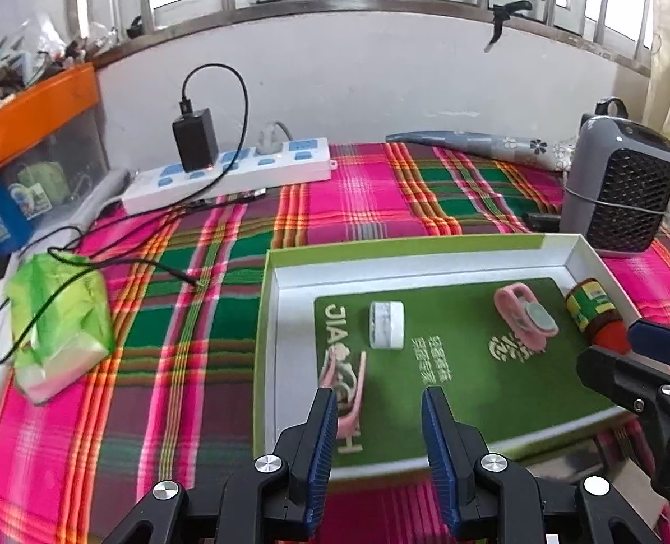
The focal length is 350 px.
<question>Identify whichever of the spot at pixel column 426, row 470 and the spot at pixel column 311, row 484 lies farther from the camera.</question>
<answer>As for the spot at pixel column 426, row 470 and the spot at pixel column 311, row 484, the farther away is the spot at pixel column 426, row 470.</answer>
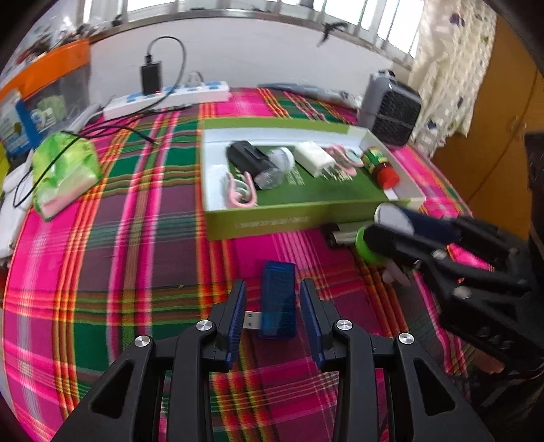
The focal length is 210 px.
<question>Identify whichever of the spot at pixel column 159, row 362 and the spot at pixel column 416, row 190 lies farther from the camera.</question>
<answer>As for the spot at pixel column 159, row 362 and the spot at pixel column 416, row 190, the farther away is the spot at pixel column 416, row 190.</answer>
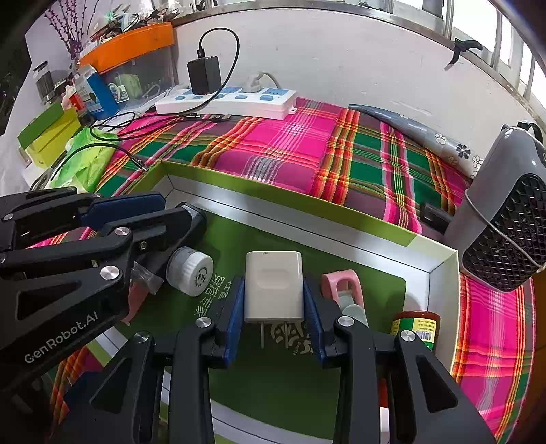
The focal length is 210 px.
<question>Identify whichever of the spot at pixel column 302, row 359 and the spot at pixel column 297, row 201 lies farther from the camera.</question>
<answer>As for the spot at pixel column 302, row 359 and the spot at pixel column 297, row 201, the farther away is the spot at pixel column 297, row 201.</answer>
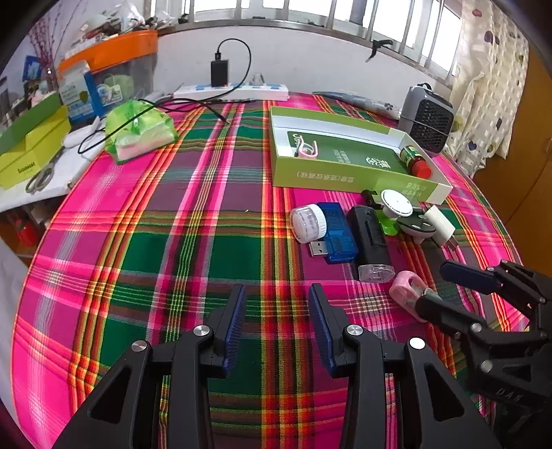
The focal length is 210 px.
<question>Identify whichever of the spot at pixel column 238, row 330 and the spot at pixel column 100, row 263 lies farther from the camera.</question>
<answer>As for the spot at pixel column 238, row 330 and the spot at pixel column 100, row 263, the farther away is the spot at pixel column 100, row 263.</answer>
